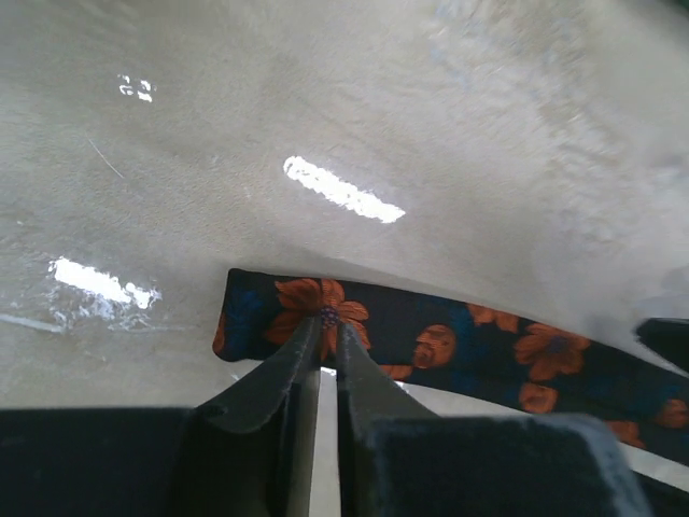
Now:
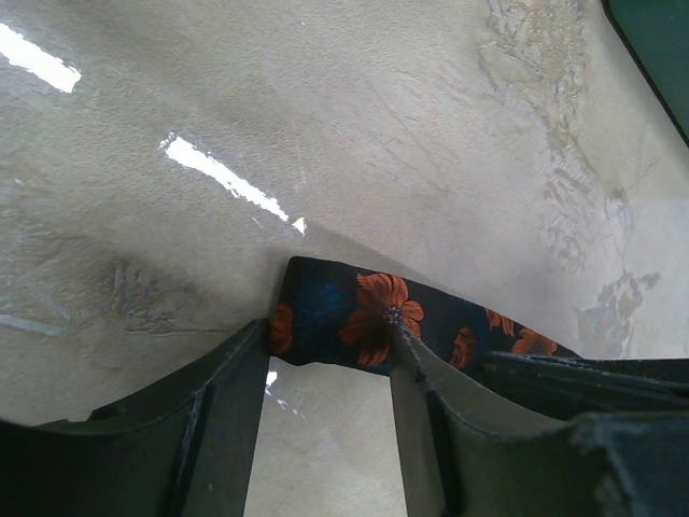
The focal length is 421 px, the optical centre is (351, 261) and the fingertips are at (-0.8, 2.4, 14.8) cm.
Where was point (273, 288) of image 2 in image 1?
[224, 292]
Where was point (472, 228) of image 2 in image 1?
[450, 221]
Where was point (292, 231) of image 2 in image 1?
[243, 239]
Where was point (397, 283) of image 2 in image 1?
[328, 286]
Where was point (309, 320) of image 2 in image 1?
[236, 324]
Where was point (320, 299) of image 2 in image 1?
[243, 306]
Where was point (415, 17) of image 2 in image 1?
[343, 28]
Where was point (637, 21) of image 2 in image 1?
out of view
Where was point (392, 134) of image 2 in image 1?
[335, 140]
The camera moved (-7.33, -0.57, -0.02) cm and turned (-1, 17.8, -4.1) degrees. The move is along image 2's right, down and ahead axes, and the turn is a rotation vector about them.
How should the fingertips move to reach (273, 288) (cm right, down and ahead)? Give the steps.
Same point in image 1: (224, 292)
Lens distortion: small
Corrected for the turn = (224, 292) rotated by (1, -17.8, 4.1) degrees = (59, 273)
Parallax in x = 59 - 273 = -214 px
Pixels from centre = 59 - 351 = -292 px
Depth = (focal length * move right - pixels from centre * move ahead) / parallax = (421 * (-7.33) - (-292) * (-0.02)) / (-214) = (-3085.93 - 5.84) / (-214) = -3091.77 / (-214) = 14.4 cm
Right of the camera = (x - centre x) * depth / focal length = (273 - 351) * 14.4 / 421 = -2.7 cm
Down from the camera = (y - centre y) * depth / focal length = (288 - 261) * 14.4 / 421 = 0.9 cm
Offset = (right, down, depth) - fingertips = (-2.7, 0.9, 14.4) - (-0.8, 2.4, 14.8) = (-1.9, -1.5, -0.4) cm
Between the fingers? maybe
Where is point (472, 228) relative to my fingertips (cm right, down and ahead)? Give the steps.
Same point in image 1: (450, 221)
Lens distortion: small
Corrected for the turn = (450, 221) rotated by (1, -17.8, 4.1) degrees = (320, 217)
Parallax in x = 320 - 472 = -152 px
Pixels from centre = 320 - 351 = -31 px
Depth = (focal length * move right - pixels from centre * move ahead) / parallax = (421 * (-7.33) - (-31) * (-0.02)) / (-152) = (-3085.93 - 0.62) / (-152) = -3086.55 / (-152) = 20.3 cm
Right of the camera = (x - centre x) * depth / focal length = (472 - 351) * 20.3 / 421 = 5.8 cm
Down from the camera = (y - centre y) * depth / focal length = (228 - 261) * 20.3 / 421 = -1.6 cm
Offset = (right, down, depth) - fingertips = (5.8, -1.6, 20.3) - (-0.8, 2.4, 14.8) = (6.6, -4.0, 5.5) cm
Between the fingers? no
